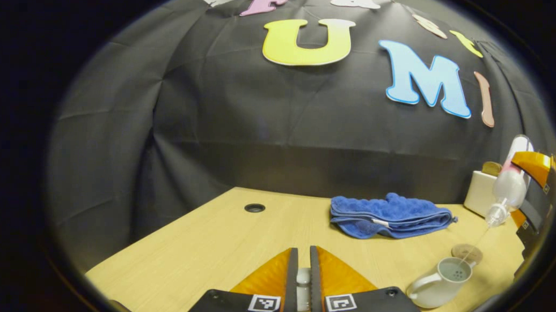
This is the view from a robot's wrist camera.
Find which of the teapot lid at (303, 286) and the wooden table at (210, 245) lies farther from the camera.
wooden table
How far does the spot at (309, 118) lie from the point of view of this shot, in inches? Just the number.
20.4
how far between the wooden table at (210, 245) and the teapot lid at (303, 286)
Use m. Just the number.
0.262
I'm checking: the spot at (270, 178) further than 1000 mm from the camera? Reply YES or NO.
NO
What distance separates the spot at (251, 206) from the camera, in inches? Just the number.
18.6
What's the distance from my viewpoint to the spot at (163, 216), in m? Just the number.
0.572
